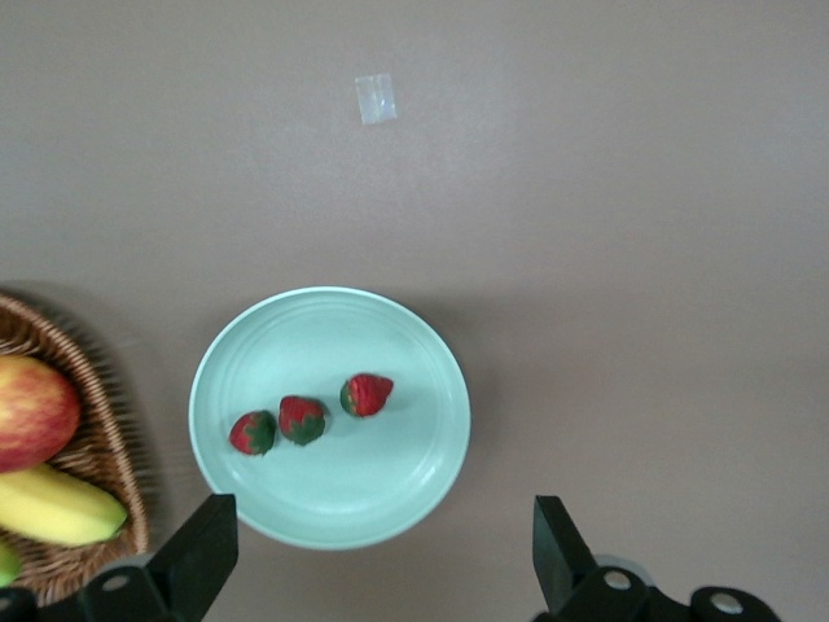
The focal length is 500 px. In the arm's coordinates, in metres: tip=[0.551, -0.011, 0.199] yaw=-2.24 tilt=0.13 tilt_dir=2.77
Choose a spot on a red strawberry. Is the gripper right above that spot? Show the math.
Red strawberry: pixel (364, 394)
Spot straight below the gripper: (392, 342)
Error right in the image ~ -0.020 m
Error up in the image ~ -0.030 m
Image right, in the arm's axes = (cos(yaw), sin(yaw)) = (cos(-2.24), sin(-2.24)) = (-0.620, -0.784)
Image up, in the arm's axes = (-sin(yaw), cos(yaw)) = (0.784, -0.620)
Move = error right * image right + error up * image up = -0.020 * (-0.620, -0.784) + (-0.030) * (0.784, -0.620) = (-0.011, 0.034) m
Target = tip + move = (0.551, -0.011) + (-0.011, 0.034) = (0.540, 0.023) m
Distance to move = sqrt((-0.011)**2 + 0.034**2) = 0.036 m
Lined up (within 0.02 m)? 0.036 >= 0.02, so no
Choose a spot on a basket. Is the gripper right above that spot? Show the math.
Basket: pixel (35, 329)
Spot straight below the gripper: (392, 342)
Error right in the image ~ -0.231 m
Error up in the image ~ 0.024 m
Image right, in the arm's axes = (cos(yaw), sin(yaw)) = (cos(-2.24), sin(-2.24)) = (-0.620, -0.784)
Image up, in the arm's axes = (-sin(yaw), cos(yaw)) = (0.784, -0.620)
Move = error right * image right + error up * image up = -0.231 * (-0.620, -0.784) + 0.024 * (0.784, -0.620) = (0.162, 0.166) m
Target = tip + move = (0.551, -0.011) + (0.162, 0.166) = (0.713, 0.155) m
Distance to move = sqrt(0.162**2 + 0.166**2) = 0.232 m
Lined up (within 0.02 m)? 0.232 >= 0.02, so no
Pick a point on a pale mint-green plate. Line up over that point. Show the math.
Pale mint-green plate: pixel (352, 489)
Spot straight below the gripper: (392, 342)
Error right in the image ~ -0.035 m
Error up in the image ~ -0.115 m
Image right, in the arm's axes = (cos(yaw), sin(yaw)) = (cos(-2.24), sin(-2.24)) = (-0.620, -0.784)
Image up, in the arm's axes = (-sin(yaw), cos(yaw)) = (0.784, -0.620)
Move = error right * image right + error up * image up = -0.035 * (-0.620, -0.784) + (-0.115) * (0.784, -0.620) = (-0.068, 0.099) m
Target = tip + move = (0.551, -0.011) + (-0.068, 0.099) = (0.483, 0.088) m
Distance to move = sqrt((-0.068)**2 + 0.099**2) = 0.120 m
Already lined up (within 0.02 m)? 0.120 >= 0.02, so no
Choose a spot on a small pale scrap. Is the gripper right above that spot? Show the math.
Small pale scrap: pixel (376, 96)
Spot straight below the gripper: (392, 342)
Error right in the image ~ -0.006 m
Error up in the image ~ 0.169 m
Image right, in the arm's axes = (cos(yaw), sin(yaw)) = (cos(-2.24), sin(-2.24)) = (-0.620, -0.784)
Image up, in the arm's axes = (-sin(yaw), cos(yaw)) = (0.784, -0.620)
Move = error right * image right + error up * image up = -0.006 * (-0.620, -0.784) + 0.169 * (0.784, -0.620) = (0.136, -0.100) m
Target = tip + move = (0.551, -0.011) + (0.136, -0.100) = (0.687, -0.111) m
Distance to move = sqrt(0.136**2 + (-0.100)**2) = 0.169 m
Lined up (within 0.02 m)? 0.169 >= 0.02, so no
